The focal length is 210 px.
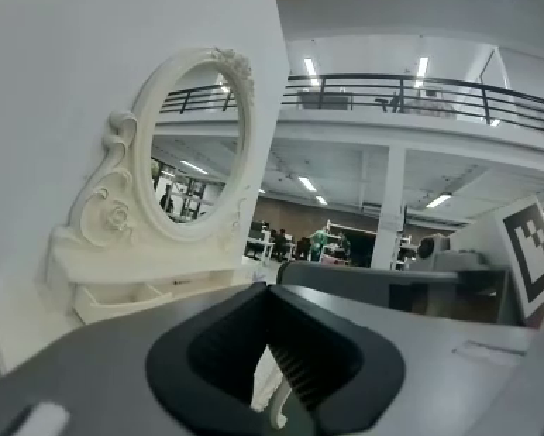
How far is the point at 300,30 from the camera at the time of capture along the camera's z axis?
357.0cm

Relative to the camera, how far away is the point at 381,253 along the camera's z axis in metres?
2.417

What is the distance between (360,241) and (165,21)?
17.158 ft

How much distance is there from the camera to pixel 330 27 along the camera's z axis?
10.878 ft

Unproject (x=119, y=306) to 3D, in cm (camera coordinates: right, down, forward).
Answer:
(-24.5, 15.3, 29.7)

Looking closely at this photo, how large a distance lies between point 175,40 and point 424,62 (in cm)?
526.9

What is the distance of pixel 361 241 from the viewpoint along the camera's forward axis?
4.904m

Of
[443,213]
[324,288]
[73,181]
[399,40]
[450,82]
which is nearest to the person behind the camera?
[324,288]

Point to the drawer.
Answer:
(150, 297)

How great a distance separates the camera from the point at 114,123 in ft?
1.272

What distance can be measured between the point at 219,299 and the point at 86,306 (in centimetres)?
35.6

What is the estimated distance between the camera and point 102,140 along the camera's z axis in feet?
1.268

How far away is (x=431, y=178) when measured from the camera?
3.403m

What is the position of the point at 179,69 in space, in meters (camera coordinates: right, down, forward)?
(-0.253, -0.397, 0.463)

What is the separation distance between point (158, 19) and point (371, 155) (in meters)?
3.258

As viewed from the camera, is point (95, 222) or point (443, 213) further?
point (443, 213)

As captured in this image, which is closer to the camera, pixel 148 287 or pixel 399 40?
pixel 148 287

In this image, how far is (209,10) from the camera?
51.3 centimetres
